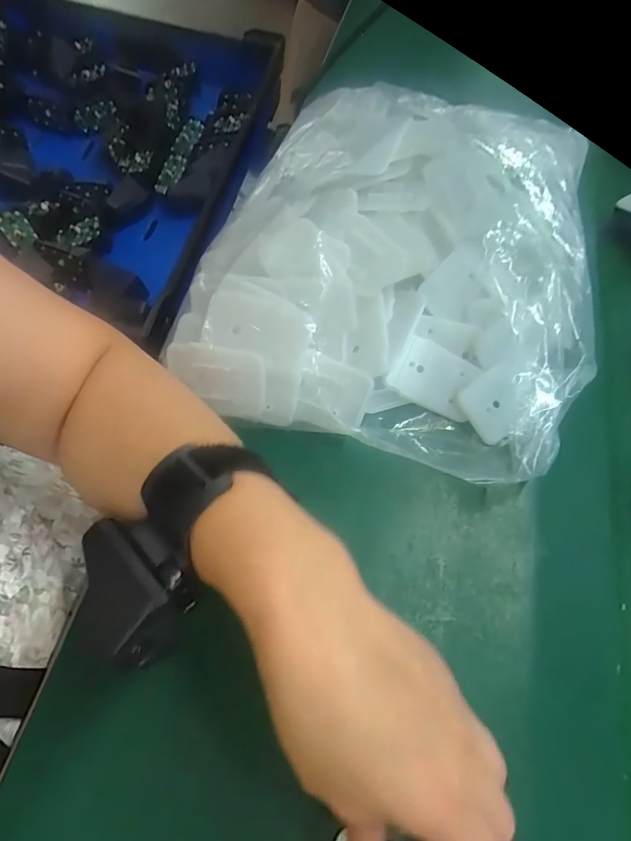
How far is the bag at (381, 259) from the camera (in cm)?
31.7
